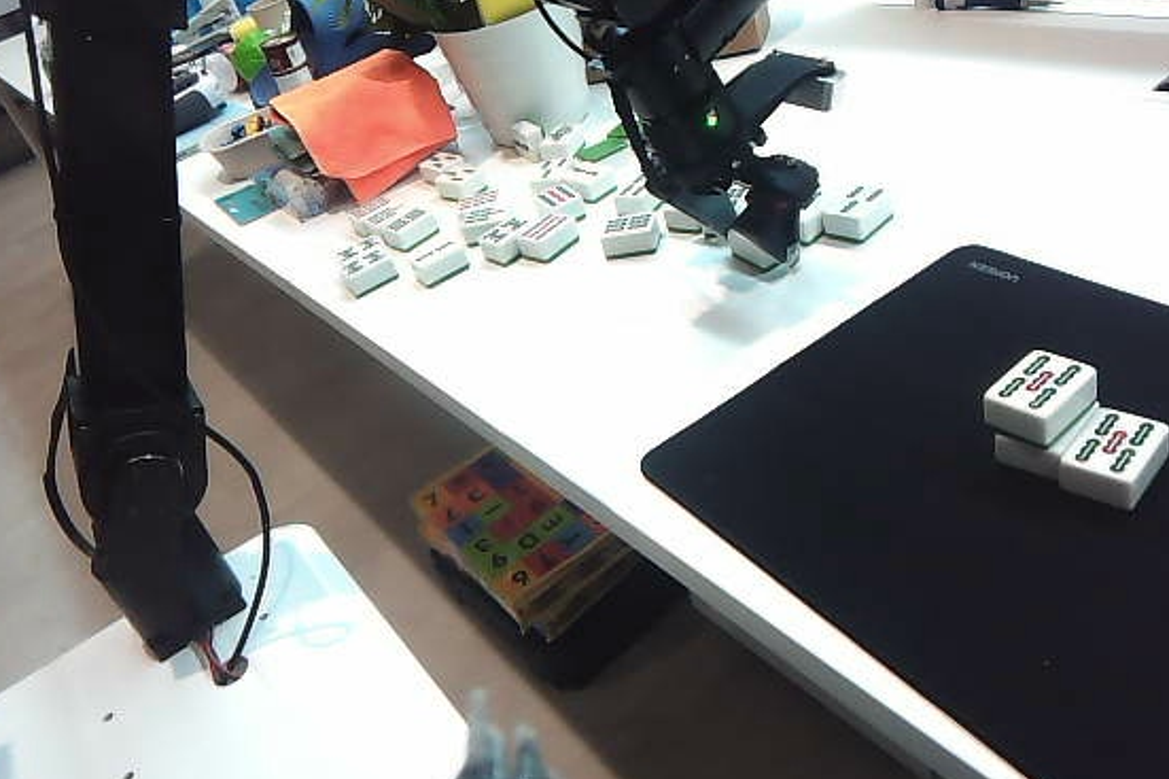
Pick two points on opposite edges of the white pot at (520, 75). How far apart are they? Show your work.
True span ≈ 10.6 cm
Opposite edges: (500, 24), (534, 123)
Span in the image = √((534 − 500)² + (123 − 24)²) = 105 px
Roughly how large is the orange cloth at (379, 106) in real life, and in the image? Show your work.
True span ≈ 15.5 cm
Opposite edges: (313, 157), (424, 72)
Span in the image = √((424 − 313)² + (157 − 72)²) = 140 px
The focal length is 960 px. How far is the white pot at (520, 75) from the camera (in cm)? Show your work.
Distance from the camera = focal length × true span ÷ span in the image = 960 × 10.6 ÷ 105 = 96.9 cm
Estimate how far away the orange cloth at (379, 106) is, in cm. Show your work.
Distance from the camera = focal length × true span ÷ span in the image = 960 × 15.5 ÷ 140 = 106.3 cm
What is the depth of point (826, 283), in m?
0.673
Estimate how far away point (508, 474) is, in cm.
149.4
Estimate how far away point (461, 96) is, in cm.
121.9
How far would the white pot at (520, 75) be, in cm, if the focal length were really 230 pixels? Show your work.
Distance from the camera = focal length × true span ÷ span in the image = 230 × 10.6 ÷ 105 = 23.2 cm
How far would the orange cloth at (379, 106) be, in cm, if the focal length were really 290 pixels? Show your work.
Distance from the camera = focal length × true span ÷ span in the image = 290 × 15.5 ÷ 140 = 32.1 cm
